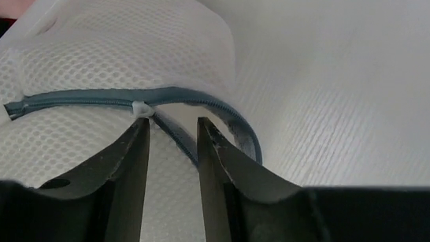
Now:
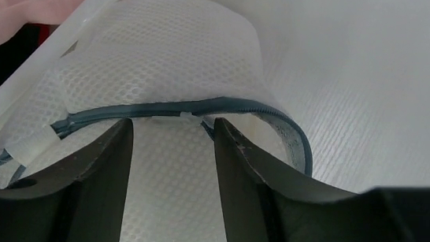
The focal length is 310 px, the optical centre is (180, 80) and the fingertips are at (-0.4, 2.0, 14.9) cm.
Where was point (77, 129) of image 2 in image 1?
[30, 112]
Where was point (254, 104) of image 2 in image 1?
[204, 96]
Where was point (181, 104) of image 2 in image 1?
[134, 92]
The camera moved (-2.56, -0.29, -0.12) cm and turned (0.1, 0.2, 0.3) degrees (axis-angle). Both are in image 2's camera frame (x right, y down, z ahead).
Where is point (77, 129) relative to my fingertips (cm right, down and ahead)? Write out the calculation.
Same point in image 1: (30, 112)
Lens distortion: small
Corrected for the turn = (30, 112) rotated by (-0.1, -0.2, -0.3) degrees = (29, 113)
Disparity in x = 29 − 77 = -48 px
Pixels from centre = 29 − 180 = -151 px
Depth = (focal length × move right − pixels from centre × move ahead) ÷ disparity = (310 × (-2.56) − (-151) × (-0.12)) ÷ (-48) = (-793.6 − 18.12) ÷ (-48) = -811.72 ÷ (-48) = 16.9 cm
Right of the camera = (x − centre x) × depth ÷ focal length = (77 − 180) × 16.9 ÷ 310 = -5.6 cm
Down from the camera = (y − centre y) × depth ÷ focal length = (129 − 80) × 16.9 ÷ 310 = 2.7 cm
Offset = (right, down, depth) − fingertips = (-5.6, 2.7, 16.9) − (-0.4, 2.0, 14.9) = (-5.2, 0.7, 2.0) cm
Between the fingers? no
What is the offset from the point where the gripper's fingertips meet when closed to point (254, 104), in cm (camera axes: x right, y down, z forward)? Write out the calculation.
Same point in image 1: (204, 96)
Lens distortion: small
Corrected for the turn = (204, 96) rotated by (-0.1, -0.2, -0.3) degrees = (203, 96)
Disparity in x = 203 − 254 = -51 px
Pixels from centre = 203 − 180 = 23 px
Depth = (focal length × move right − pixels from centre × move ahead) ÷ disparity = (310 × (-2.56) − 23 × (-0.12)) ÷ (-51) = (-793.6 − (-2.76)) ÷ (-51) = -790.84 ÷ (-51) = 15.5 cm
Right of the camera = (x − centre x) × depth ÷ focal length = (254 − 180) × 15.5 ÷ 310 = 3.7 cm
Down from the camera = (y − centre y) × depth ÷ focal length = (104 − 80) × 15.5 ÷ 310 = 1.2 cm
Offset = (right, down, depth) − fingertips = (3.7, 1.2, 15.5) − (-0.4, 2.0, 14.9) = (4.1, -0.8, 0.6) cm
Between the fingers? maybe
